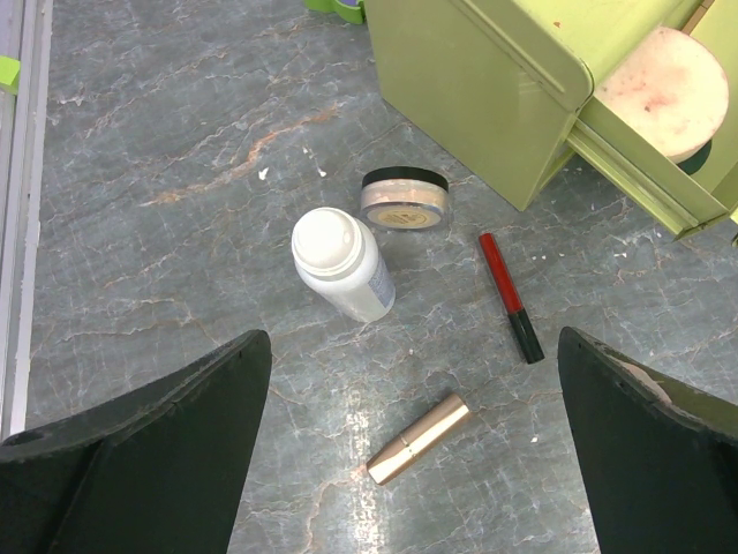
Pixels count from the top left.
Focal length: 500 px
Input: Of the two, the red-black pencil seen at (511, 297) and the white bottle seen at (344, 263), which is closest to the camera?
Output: Closer: the white bottle
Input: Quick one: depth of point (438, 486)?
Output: It's about 34.2 cm away.
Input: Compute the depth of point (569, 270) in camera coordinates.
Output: That's 36.1 cm.
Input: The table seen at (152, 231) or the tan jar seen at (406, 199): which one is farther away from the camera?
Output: The table, I'd say.
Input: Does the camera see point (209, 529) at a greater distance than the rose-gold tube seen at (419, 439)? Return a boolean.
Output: False
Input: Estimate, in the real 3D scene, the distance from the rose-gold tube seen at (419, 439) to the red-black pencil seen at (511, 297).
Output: It comes to 11.8 cm.
